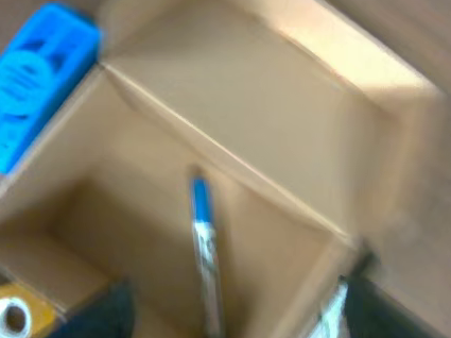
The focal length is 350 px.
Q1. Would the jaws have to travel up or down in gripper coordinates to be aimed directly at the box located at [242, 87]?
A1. up

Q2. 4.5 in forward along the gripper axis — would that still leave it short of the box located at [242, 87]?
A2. yes

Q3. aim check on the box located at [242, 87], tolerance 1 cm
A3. no

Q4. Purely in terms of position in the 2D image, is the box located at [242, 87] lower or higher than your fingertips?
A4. higher

